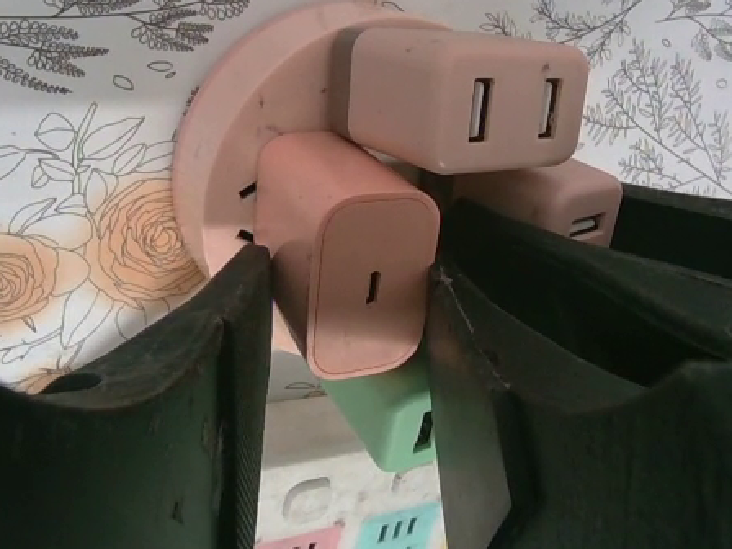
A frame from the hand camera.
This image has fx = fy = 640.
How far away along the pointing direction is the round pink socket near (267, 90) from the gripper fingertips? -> 3.3cm.
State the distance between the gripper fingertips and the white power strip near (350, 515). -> 11.6cm.
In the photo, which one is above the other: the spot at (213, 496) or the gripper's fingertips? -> The gripper's fingertips.
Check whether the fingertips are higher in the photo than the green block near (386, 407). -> Yes.
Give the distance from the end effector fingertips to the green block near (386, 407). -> 3.3cm.
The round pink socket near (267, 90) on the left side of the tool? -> Yes.
